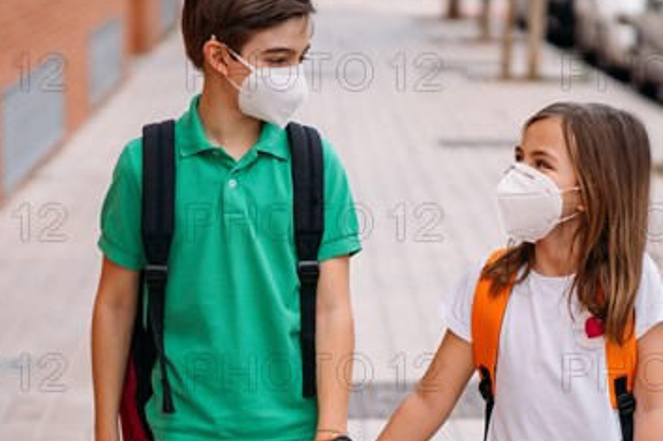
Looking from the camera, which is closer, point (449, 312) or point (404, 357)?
point (449, 312)

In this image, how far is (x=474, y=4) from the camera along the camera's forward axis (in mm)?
36918

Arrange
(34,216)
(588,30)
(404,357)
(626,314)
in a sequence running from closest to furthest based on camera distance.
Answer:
(626,314) → (404,357) → (34,216) → (588,30)

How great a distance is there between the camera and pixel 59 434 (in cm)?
758

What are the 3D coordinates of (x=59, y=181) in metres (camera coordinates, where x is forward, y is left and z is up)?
(14.19, 1.91, 0.28)

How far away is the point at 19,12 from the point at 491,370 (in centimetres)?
1041

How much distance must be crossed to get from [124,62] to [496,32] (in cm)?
956

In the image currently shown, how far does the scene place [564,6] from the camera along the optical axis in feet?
94.1

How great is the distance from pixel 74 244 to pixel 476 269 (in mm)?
8145

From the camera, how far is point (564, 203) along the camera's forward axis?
360 centimetres

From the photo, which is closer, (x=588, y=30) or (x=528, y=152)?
(x=528, y=152)

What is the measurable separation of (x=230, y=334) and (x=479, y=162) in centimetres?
1189

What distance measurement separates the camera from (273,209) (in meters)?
3.74

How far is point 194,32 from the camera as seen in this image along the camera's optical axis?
3.78m

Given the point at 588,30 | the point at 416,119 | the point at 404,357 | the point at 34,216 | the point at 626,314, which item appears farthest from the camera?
the point at 588,30

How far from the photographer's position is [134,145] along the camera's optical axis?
3.79m

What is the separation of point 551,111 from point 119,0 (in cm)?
1825

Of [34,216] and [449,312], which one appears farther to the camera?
[34,216]

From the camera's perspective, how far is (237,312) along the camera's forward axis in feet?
12.2

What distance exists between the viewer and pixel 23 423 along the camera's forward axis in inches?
305

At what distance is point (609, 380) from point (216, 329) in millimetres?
727

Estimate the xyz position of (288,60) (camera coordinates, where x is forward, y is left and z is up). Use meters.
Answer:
(3.73, 0.08, 0.29)

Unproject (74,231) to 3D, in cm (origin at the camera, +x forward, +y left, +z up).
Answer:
(1214, 154, -7)
